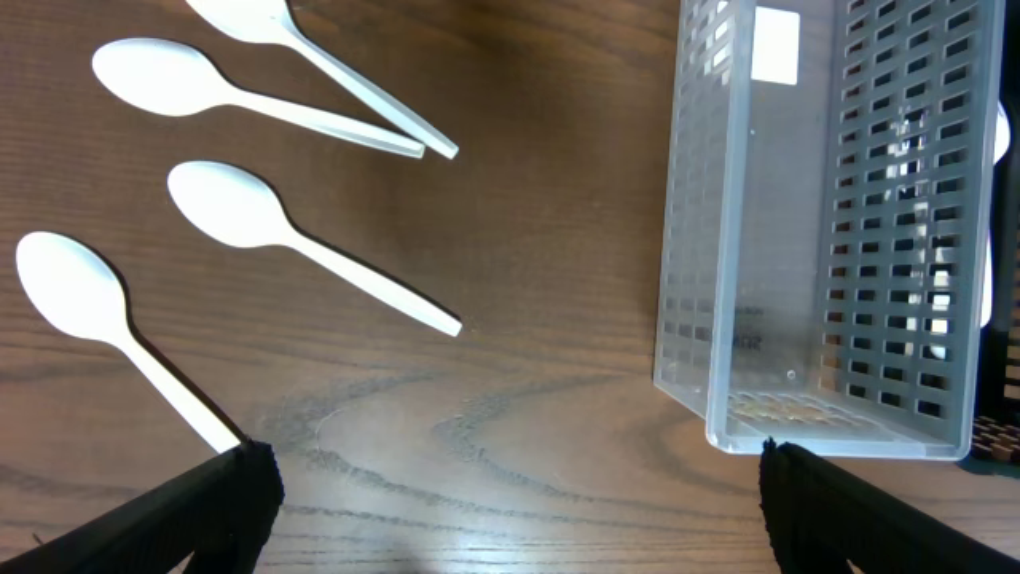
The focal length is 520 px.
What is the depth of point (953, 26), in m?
0.25
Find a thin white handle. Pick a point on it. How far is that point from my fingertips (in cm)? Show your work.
Where the fingertips would meet: pixel (509, 471), depth ≈ 9.5 cm
Thin white handle: pixel (367, 279), depth ≈ 27.8 cm
Forward = object depth − fingertip depth = 27.8 − 9.5 = 18.3 cm
Right of the fingertips ≈ -7.8 cm
Down from the fingertips ≈ -3.8 cm
Distance = √(forward² + right² + down²) = √(18.3² + (-7.8)² + (-3.8)²) = 20.3 cm
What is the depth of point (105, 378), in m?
0.26
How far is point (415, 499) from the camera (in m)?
0.28
